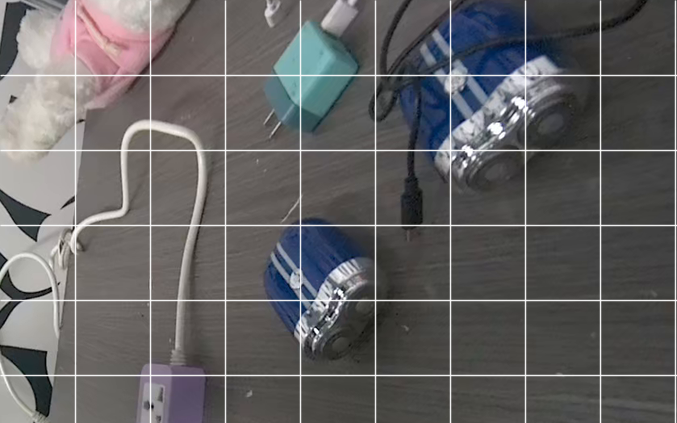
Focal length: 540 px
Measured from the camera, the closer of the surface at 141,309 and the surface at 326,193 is the surface at 326,193.
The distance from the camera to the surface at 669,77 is 9.8 inches.
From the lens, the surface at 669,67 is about 9.8 inches away.
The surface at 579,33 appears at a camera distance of 10.7 inches.
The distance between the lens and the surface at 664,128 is 9.7 inches.
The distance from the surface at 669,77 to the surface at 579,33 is 1.5 inches.
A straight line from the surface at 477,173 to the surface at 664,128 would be 2.2 inches long.
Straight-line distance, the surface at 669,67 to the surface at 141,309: 15.7 inches.
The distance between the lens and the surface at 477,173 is 10.1 inches.
